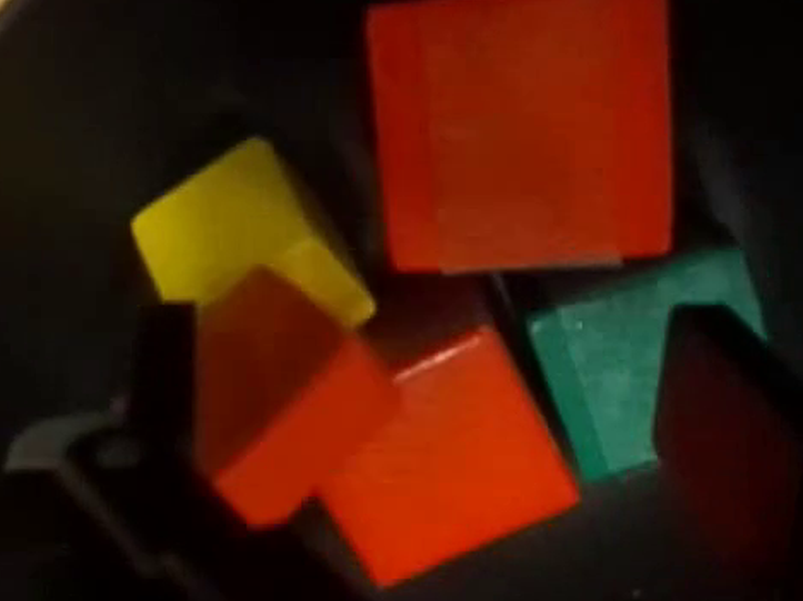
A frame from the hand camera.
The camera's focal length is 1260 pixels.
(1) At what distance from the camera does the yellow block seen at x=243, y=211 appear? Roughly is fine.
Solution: ~19 centimetres.
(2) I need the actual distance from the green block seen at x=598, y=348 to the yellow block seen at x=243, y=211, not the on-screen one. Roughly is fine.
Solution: ~6 centimetres.
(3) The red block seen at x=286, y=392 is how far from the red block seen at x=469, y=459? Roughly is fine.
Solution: ~4 centimetres.
